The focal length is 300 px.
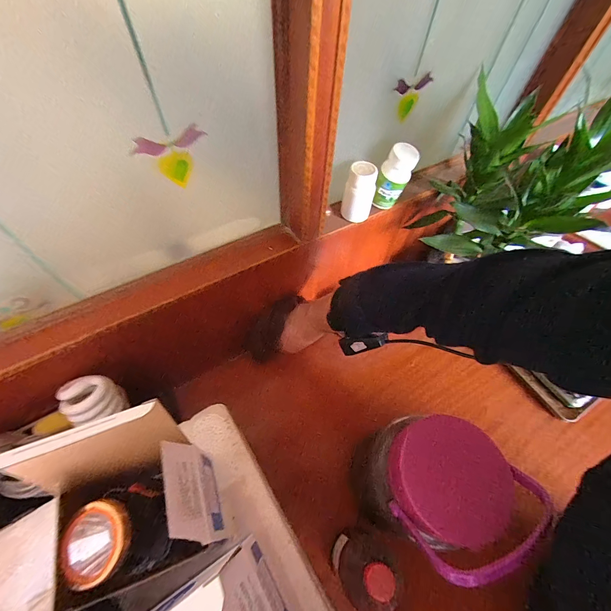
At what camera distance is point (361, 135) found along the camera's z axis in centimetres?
43.2

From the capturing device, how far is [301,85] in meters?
0.277

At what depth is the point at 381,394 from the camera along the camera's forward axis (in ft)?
1.970

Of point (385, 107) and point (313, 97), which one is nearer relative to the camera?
point (313, 97)

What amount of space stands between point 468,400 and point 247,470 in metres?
0.450

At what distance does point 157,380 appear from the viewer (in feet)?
1.720

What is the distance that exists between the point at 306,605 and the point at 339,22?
0.495m

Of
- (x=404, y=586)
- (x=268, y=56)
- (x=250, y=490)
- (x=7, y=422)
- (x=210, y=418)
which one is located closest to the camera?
(x=268, y=56)

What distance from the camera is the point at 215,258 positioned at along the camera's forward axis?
407mm

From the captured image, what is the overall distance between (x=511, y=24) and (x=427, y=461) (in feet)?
1.952

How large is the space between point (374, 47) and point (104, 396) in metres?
0.593

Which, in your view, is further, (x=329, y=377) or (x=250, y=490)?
(x=329, y=377)

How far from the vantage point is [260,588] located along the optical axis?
0.731 ft

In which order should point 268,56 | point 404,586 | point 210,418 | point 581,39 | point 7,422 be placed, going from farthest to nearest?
point 581,39 → point 404,586 → point 7,422 → point 210,418 → point 268,56

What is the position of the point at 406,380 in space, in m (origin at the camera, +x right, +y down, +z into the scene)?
(0.197, 0.147, 0.592)

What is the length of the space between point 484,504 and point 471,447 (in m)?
0.051

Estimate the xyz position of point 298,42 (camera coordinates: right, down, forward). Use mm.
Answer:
(-6, -221, 253)

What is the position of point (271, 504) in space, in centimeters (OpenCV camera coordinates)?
(-3.5, 20.5, 31.1)

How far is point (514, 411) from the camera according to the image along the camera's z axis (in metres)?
0.561

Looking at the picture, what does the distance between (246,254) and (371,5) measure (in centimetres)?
32.4

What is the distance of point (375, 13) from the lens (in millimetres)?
359

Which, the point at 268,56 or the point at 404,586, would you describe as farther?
the point at 404,586

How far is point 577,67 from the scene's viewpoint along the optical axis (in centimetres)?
50.6
